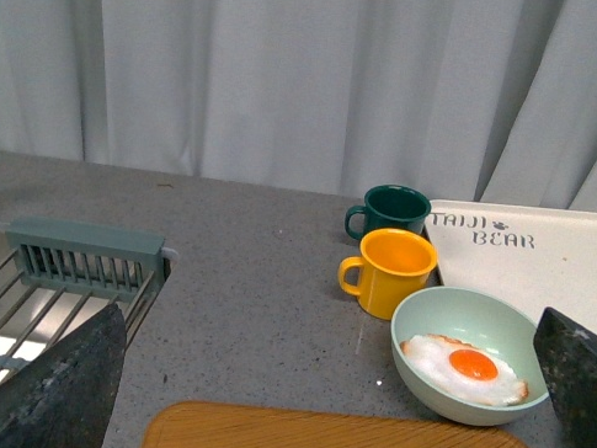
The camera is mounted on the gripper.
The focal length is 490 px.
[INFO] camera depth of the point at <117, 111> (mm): 680
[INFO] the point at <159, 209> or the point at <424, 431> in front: point at <424, 431>
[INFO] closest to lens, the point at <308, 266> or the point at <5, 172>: point at <308, 266>
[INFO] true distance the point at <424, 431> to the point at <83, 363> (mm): 353
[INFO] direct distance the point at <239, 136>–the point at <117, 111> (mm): 174
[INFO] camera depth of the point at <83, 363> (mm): 78
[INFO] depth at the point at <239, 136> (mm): 686
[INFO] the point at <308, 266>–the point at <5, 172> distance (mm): 477
